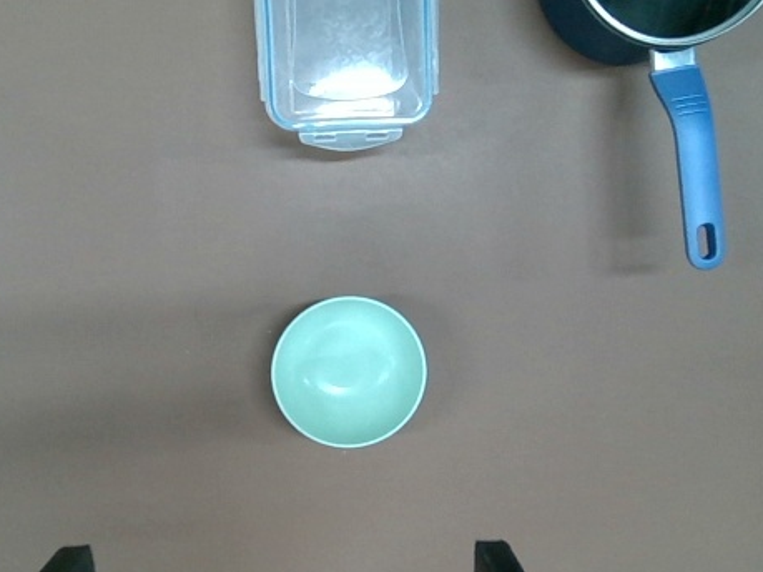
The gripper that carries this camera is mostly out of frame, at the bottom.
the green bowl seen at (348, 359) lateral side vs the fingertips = right
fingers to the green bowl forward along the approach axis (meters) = 0.442
